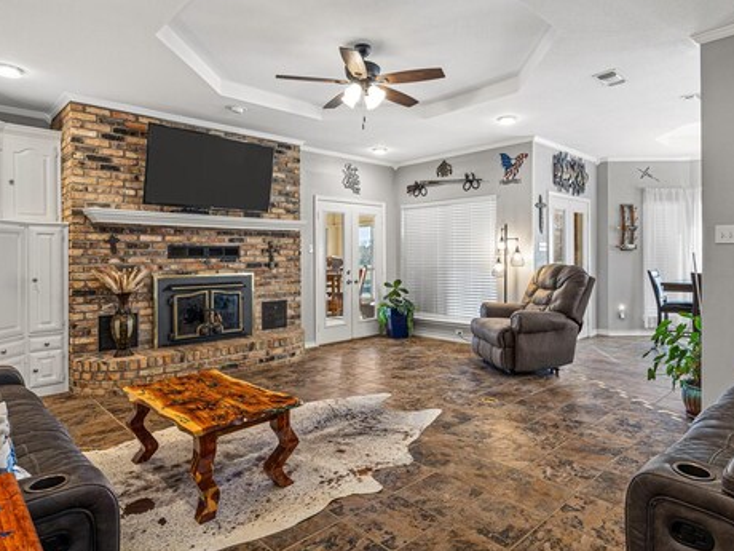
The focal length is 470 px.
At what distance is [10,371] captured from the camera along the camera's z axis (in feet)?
9.67

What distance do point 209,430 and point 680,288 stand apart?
563 centimetres

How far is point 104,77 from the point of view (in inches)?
158

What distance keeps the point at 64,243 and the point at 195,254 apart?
1170 mm

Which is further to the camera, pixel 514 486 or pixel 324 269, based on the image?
pixel 324 269

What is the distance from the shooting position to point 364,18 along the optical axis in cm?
314

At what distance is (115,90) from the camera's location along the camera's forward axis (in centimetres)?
430

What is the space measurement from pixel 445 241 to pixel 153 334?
397cm

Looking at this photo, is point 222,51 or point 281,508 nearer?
point 281,508

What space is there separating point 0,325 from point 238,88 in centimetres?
286

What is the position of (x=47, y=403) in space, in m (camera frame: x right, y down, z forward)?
(-2.67, 1.07, 4.20)

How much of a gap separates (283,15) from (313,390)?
9.94 feet

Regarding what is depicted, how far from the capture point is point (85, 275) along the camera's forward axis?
4.62m

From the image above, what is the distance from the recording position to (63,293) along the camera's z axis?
4562 mm

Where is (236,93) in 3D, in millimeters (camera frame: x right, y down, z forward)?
(-1192, -1699, 4439)

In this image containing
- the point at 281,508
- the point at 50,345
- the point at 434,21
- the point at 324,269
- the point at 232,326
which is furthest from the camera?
the point at 324,269

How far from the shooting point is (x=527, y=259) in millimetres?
5836

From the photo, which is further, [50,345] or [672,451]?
[50,345]

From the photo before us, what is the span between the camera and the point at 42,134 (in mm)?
4638

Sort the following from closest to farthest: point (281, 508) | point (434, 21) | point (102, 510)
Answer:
point (102, 510) → point (281, 508) → point (434, 21)

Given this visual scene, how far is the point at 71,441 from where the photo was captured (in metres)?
2.12

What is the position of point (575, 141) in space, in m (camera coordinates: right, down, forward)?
(2.72, -1.75, 5.90)

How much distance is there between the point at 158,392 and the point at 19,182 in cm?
304
